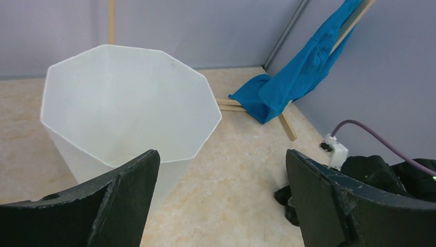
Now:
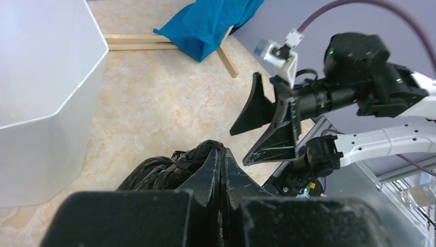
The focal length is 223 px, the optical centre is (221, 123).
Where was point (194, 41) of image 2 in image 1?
[259, 107]
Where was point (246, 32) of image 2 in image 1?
[305, 101]
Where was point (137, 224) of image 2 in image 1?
on the gripper
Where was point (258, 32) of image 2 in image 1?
[317, 102]
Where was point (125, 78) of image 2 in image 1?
hidden
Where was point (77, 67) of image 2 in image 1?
[189, 124]
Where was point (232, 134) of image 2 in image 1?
hidden
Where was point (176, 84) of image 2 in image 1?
[241, 141]
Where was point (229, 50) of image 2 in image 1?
[288, 116]
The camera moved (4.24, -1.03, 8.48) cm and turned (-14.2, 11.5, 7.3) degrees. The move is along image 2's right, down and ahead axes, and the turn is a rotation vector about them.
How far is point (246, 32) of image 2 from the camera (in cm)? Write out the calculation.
In image 1: (305, 101)
Lens distortion: small
Without the rotation = (305, 101) rotated by (14.2, -11.5, -7.3) degrees = (253, 37)
Parallax in x = 253 − 246 = 7 px, too small to triangulate
Depth ≈ 88.1 cm
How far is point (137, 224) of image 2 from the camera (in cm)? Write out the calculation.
In image 1: it moves with the camera, so can't triangulate
Depth ≈ 3.0 cm
